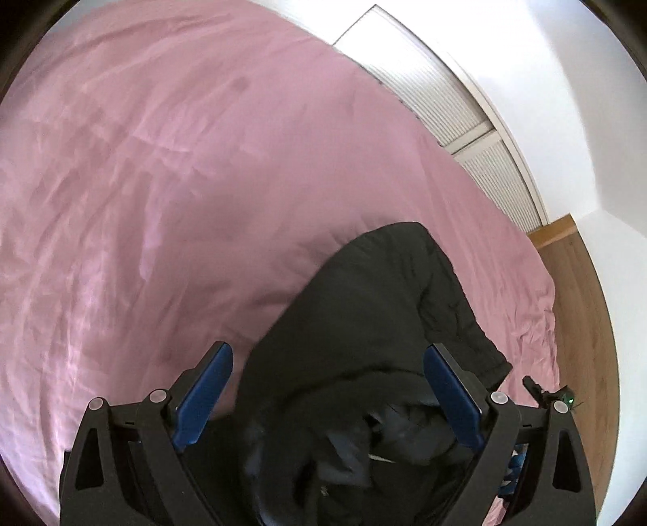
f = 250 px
- the surface at (x=423, y=432) camera distance: 15.6 cm
- the surface at (x=529, y=307) vs the surface at (x=384, y=129) closest: The surface at (x=384, y=129)
- measured depth of the surface at (x=134, y=299): 12.0 cm
- 3D distance between the surface at (x=408, y=234) and the surface at (x=423, y=432): 18.9 cm
